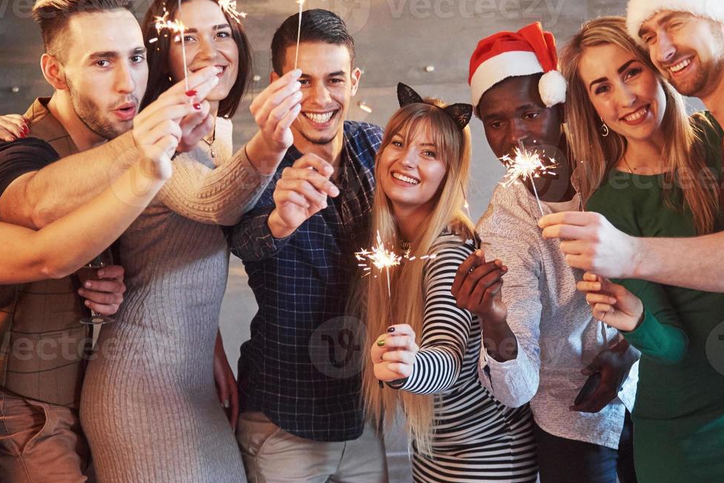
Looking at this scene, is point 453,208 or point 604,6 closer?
point 453,208

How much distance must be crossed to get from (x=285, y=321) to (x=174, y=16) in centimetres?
81

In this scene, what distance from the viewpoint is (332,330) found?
2336 mm

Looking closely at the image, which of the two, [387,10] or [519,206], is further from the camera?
[387,10]

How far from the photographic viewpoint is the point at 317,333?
2.32 m

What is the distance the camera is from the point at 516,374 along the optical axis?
6.64ft

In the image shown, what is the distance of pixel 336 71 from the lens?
7.74 ft

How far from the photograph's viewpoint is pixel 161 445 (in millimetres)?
2123

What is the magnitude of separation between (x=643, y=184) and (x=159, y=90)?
117 centimetres

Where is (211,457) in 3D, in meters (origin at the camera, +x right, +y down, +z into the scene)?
(-0.34, 0.49, 2.18)

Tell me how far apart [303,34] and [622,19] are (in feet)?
2.61

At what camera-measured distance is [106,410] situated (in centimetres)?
210

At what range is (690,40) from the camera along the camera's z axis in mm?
1868

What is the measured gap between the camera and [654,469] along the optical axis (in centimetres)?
198

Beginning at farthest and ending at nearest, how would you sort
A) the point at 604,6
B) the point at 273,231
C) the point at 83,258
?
1. the point at 604,6
2. the point at 273,231
3. the point at 83,258

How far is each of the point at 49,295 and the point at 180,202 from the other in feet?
1.23

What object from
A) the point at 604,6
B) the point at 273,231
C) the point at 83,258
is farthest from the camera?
the point at 604,6

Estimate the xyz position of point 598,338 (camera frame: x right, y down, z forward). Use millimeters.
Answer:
(564, 231, 2243)

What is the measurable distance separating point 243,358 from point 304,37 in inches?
33.4

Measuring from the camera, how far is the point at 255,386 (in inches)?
94.2

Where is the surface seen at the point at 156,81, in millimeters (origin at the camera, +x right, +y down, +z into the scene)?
(-504, -394, 2310)

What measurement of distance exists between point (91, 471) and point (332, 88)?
1.08 metres
